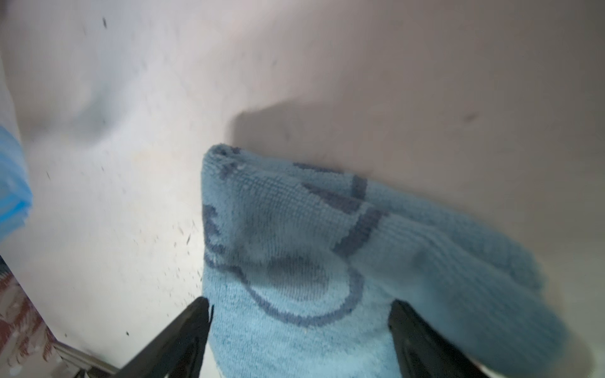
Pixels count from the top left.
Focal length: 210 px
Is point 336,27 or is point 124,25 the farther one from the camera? point 124,25
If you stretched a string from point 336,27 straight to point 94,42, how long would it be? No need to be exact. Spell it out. thirteen centimetres
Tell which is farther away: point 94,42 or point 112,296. point 112,296
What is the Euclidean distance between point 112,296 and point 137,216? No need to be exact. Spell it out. fourteen centimetres
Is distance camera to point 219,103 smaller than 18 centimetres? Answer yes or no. yes
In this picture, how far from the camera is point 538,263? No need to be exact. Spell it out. seven centimetres
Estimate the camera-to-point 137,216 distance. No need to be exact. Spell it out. sixteen centimetres
